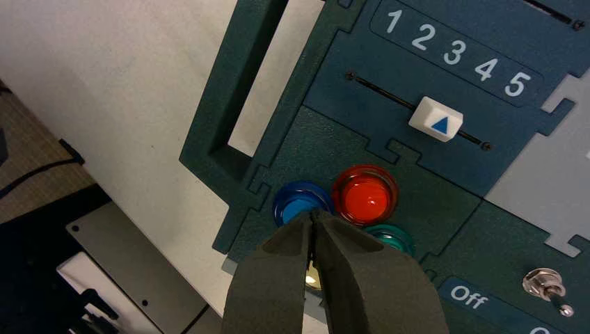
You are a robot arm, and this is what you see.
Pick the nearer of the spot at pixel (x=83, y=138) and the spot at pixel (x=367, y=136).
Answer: spot at pixel (x=367, y=136)
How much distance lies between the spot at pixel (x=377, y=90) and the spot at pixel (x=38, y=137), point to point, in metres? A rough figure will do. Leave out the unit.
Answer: 1.51
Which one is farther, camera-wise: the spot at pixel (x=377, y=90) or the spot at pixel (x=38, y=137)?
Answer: spot at pixel (x=38, y=137)
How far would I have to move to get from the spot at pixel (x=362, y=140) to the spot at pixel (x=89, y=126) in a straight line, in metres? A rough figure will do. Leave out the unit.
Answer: 0.25
